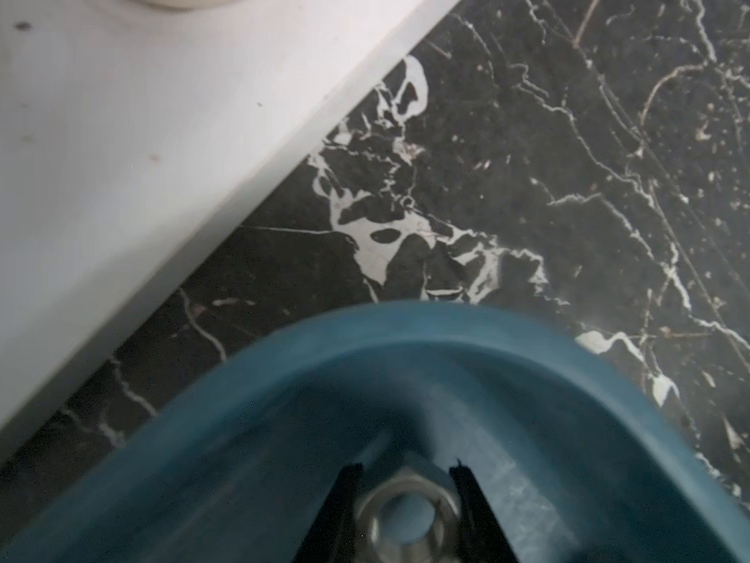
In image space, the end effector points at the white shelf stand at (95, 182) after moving up.
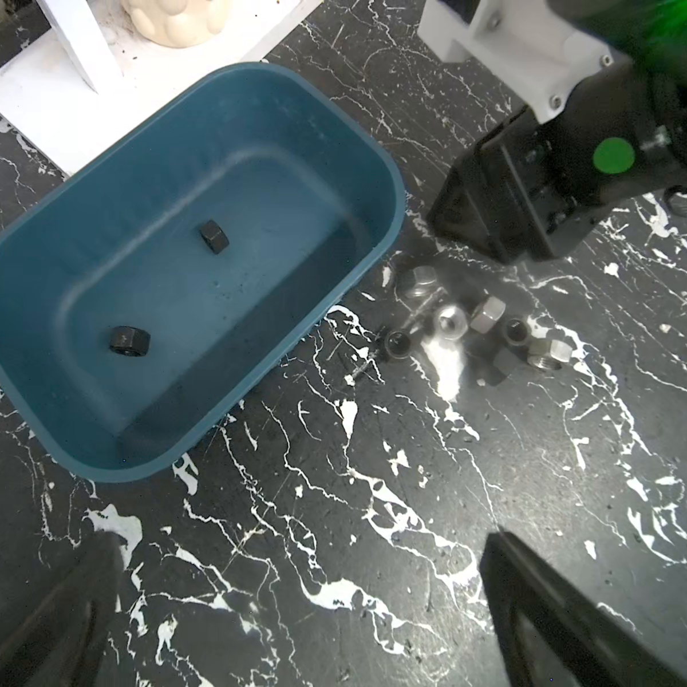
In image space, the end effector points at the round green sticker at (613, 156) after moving up.
